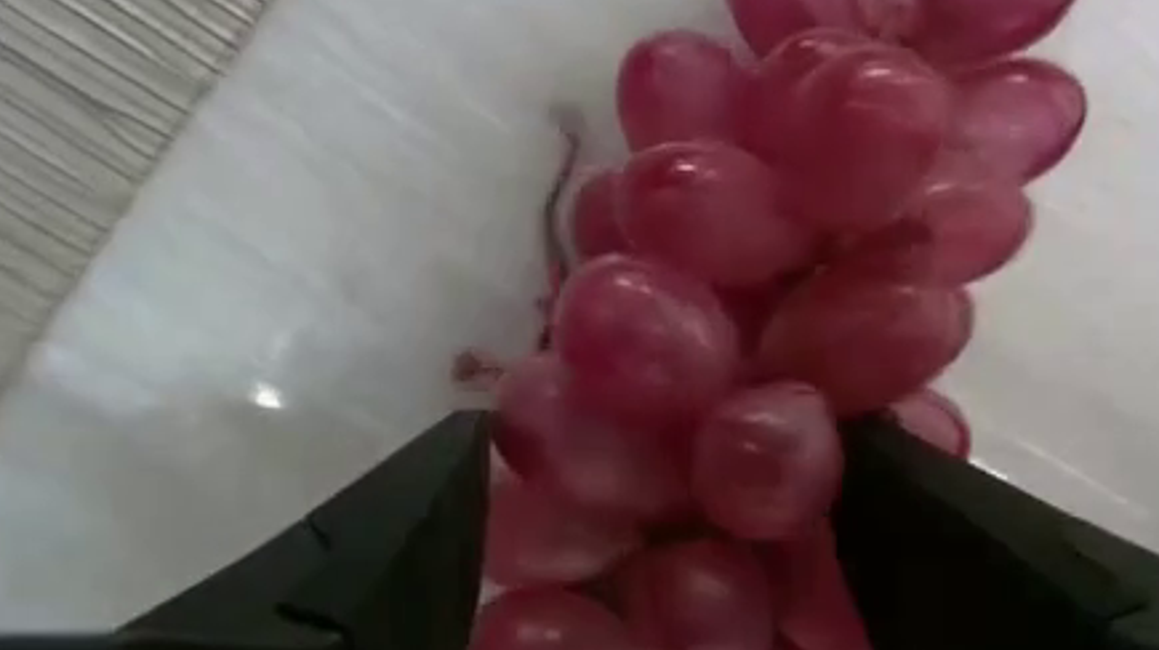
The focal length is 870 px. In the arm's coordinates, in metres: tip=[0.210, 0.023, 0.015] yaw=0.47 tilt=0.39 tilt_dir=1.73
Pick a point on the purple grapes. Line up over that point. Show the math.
Purple grapes: at (776, 265)
Where the gripper would land: (678, 452)
Error right in the picture ~ 0.011 m
Error up in the picture ~ 0.024 m
Picture right, in the arm's axes = (cos(yaw), sin(yaw)) = (cos(0.47), sin(0.47)) = (0.892, 0.453)
Picture up, in the arm's axes = (-sin(yaw), cos(yaw)) = (-0.453, 0.892)
Move = error right * picture right + error up * picture up = 0.011 * (0.892, 0.453) + 0.024 * (-0.453, 0.892) = (-0.001, 0.026) m
Goal = tip + move = (0.210, 0.023) + (-0.001, 0.026) = (0.209, 0.049) m
Length of the move = sqrt((-0.001)**2 + 0.026**2) = 0.026 m
Lined up to begin with (within 0.02 m)? 0.026 >= 0.02, so no
